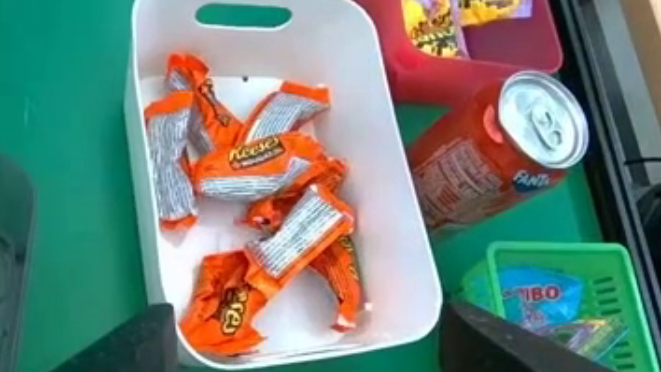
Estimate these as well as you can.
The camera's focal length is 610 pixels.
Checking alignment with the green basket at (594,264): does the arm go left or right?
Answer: right
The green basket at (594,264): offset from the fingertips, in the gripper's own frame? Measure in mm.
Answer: right by 216 mm; down by 99 mm; forward by 264 mm
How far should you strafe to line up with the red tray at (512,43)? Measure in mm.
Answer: right by 183 mm
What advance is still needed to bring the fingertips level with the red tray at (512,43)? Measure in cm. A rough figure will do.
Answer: approx. 36 cm
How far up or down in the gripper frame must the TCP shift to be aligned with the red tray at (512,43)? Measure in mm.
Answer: up by 33 mm
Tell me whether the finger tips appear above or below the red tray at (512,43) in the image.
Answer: below
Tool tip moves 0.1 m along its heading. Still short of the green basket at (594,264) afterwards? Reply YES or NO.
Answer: YES
